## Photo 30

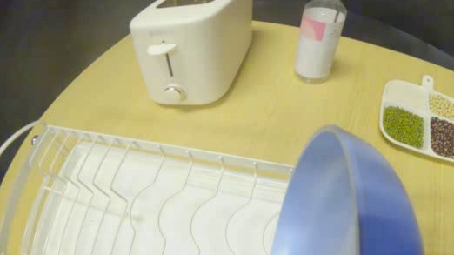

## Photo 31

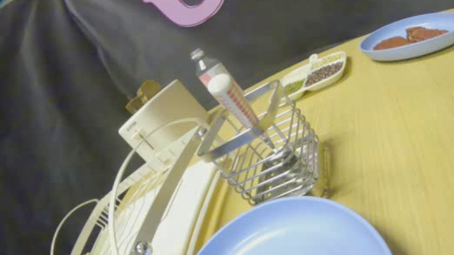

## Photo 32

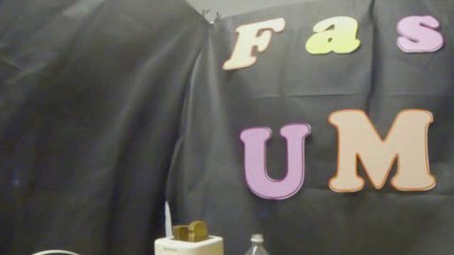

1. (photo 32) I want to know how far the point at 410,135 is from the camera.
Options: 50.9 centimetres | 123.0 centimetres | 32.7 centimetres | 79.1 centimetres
79.1 centimetres
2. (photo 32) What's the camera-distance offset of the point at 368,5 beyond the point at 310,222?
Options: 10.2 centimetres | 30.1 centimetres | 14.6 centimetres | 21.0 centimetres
21.0 centimetres
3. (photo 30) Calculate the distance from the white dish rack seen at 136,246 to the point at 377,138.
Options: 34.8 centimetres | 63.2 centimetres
34.8 centimetres
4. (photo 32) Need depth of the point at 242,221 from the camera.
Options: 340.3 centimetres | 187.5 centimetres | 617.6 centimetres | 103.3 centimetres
103.3 centimetres
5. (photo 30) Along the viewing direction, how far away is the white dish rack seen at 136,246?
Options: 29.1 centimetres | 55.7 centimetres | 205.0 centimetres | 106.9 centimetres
29.1 centimetres
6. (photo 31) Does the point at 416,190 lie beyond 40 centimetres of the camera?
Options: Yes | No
No
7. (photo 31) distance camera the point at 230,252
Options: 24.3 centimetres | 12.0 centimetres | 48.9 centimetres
24.3 centimetres
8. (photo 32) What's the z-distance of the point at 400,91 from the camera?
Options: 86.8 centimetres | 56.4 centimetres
86.8 centimetres
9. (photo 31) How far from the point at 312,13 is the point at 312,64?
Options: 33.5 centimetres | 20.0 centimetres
33.5 centimetres
